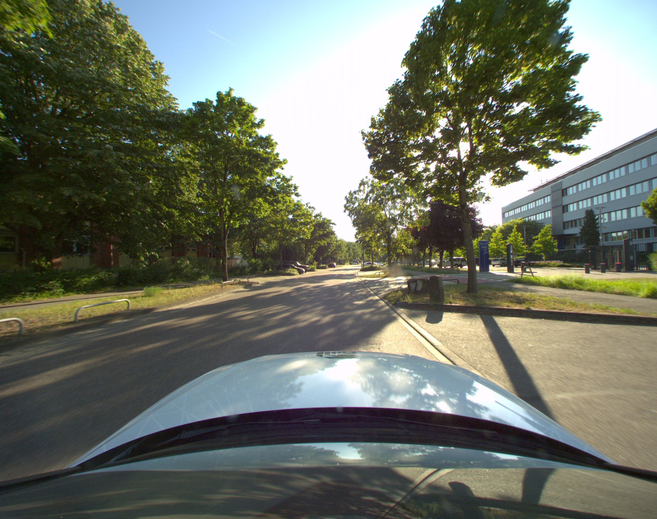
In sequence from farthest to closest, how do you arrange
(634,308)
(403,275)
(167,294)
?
(403,275) → (167,294) → (634,308)

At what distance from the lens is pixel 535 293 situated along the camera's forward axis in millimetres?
8356

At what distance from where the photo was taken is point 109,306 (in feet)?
28.1

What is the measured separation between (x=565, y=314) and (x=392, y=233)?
16107mm

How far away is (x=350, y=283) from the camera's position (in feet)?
55.0

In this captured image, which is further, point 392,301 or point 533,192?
point 533,192

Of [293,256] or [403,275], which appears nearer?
[403,275]

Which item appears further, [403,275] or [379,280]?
[403,275]

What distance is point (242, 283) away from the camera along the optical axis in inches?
652

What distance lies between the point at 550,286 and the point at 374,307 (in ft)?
27.4

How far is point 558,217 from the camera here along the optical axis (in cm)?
5700

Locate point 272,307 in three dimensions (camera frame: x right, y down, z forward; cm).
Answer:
(-200, 162, 814)

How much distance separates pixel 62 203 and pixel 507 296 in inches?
665

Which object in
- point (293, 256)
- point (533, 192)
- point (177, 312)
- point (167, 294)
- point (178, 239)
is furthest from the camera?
point (533, 192)

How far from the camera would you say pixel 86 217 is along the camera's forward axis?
15.3 metres

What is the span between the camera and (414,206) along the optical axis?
21.3 meters

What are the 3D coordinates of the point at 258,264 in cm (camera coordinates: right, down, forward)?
(-1139, 97, 3774)

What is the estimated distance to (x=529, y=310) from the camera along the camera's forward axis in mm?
6174

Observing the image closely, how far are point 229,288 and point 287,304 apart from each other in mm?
7080

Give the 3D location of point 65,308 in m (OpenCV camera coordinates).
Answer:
(-8.94, 1.66, 8.22)

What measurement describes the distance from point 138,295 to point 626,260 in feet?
119

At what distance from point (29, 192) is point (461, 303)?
15951mm

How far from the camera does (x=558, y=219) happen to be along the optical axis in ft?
187
